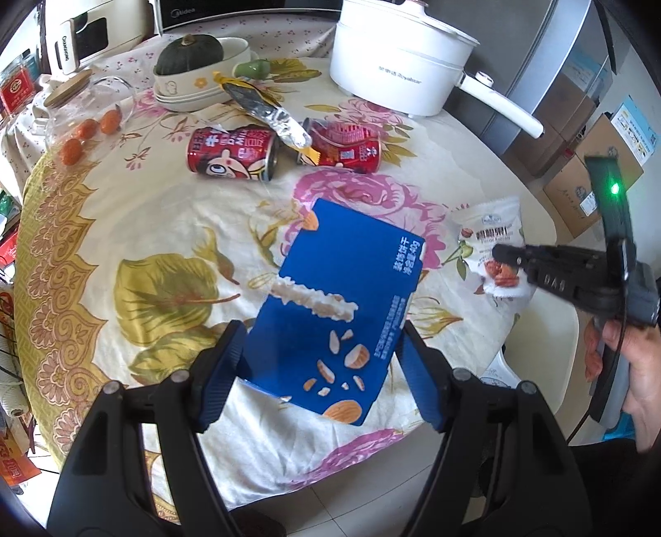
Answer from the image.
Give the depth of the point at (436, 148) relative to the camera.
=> Roughly 31.9cm from the viewpoint.
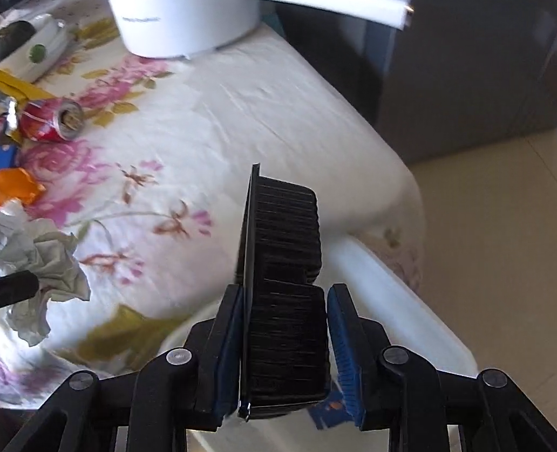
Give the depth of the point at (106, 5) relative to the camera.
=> Roughly 48.7cm from the viewpoint.
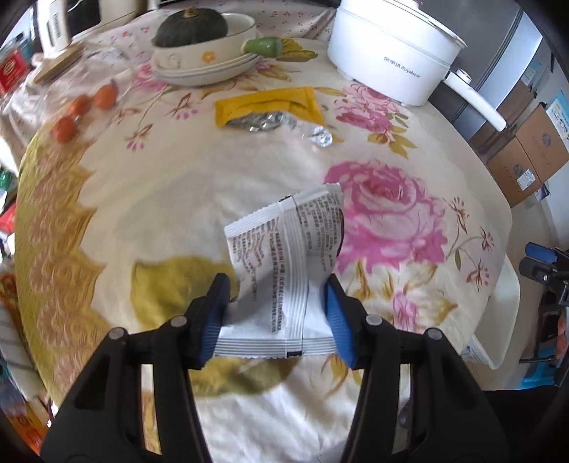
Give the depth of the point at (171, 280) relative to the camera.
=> Roughly 15.3cm from the viewpoint.
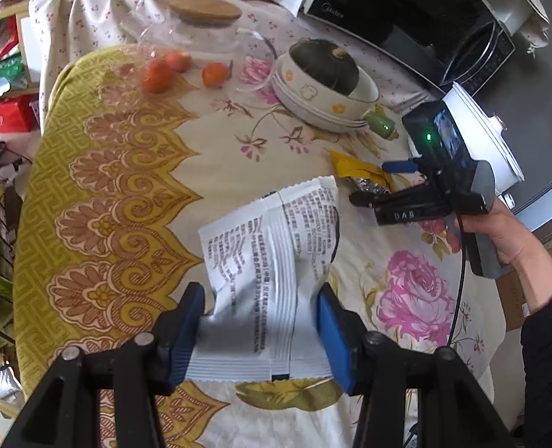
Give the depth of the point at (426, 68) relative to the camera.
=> Roughly 38.8cm from the viewpoint.
